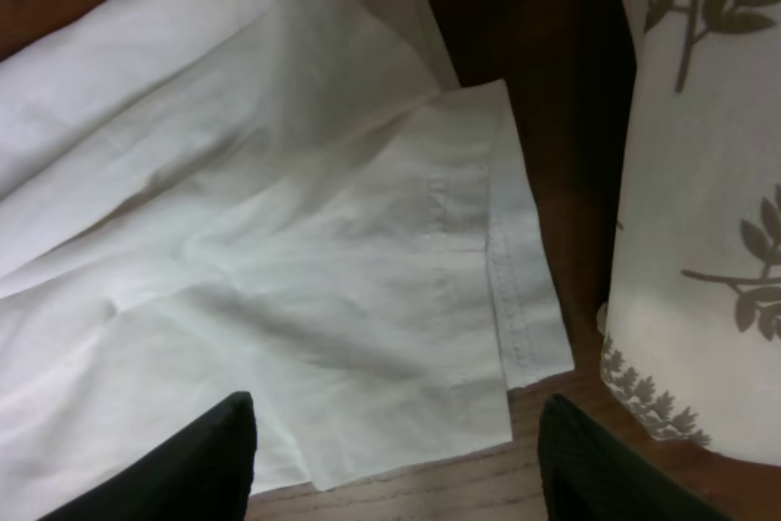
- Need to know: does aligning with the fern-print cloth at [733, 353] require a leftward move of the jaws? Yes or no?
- no
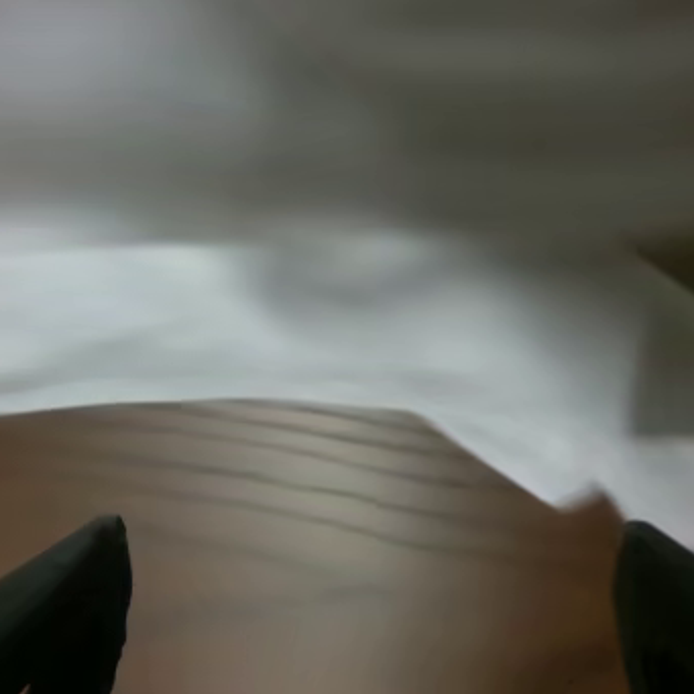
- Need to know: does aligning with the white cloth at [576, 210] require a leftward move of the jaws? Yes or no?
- no
